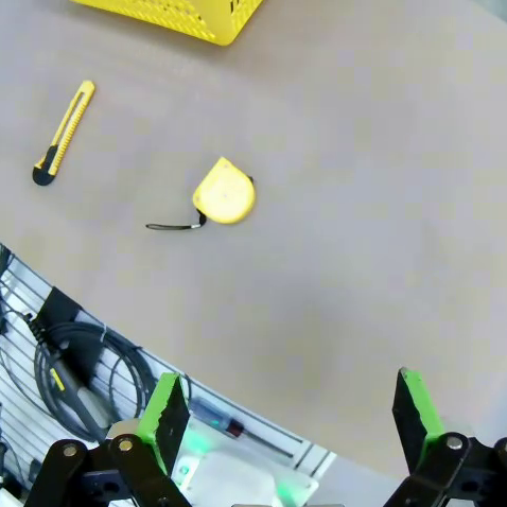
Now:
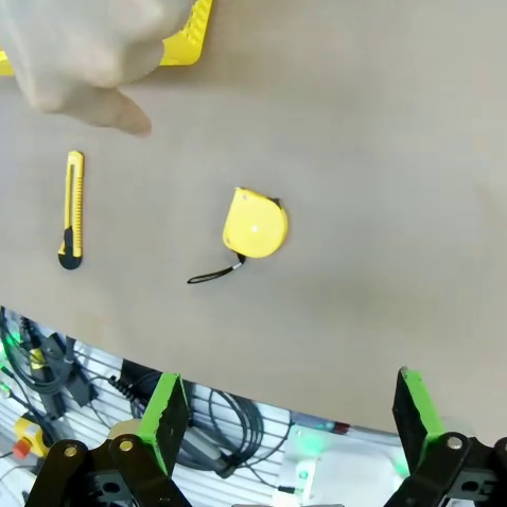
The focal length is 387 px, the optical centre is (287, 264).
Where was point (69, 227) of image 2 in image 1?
[55, 145]
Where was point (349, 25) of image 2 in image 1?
[360, 62]
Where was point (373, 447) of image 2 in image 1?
[259, 457]
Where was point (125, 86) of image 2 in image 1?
[158, 44]
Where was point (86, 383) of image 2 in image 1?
[0, 316]
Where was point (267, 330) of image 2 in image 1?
[202, 294]
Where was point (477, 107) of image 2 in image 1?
[443, 158]
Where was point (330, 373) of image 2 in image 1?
[247, 353]
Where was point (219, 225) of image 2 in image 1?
[192, 184]
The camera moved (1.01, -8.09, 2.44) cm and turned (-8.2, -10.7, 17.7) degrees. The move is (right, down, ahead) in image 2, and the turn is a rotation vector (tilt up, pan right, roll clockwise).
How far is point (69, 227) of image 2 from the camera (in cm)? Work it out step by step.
In image 1: (55, 145)
Lens distortion: too large to triangulate
Estimated depth ~ 41.1 cm
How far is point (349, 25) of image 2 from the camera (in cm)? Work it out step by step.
In image 1: (360, 62)
Lens distortion: too large to triangulate
Estimated depth ~ 32.1 cm
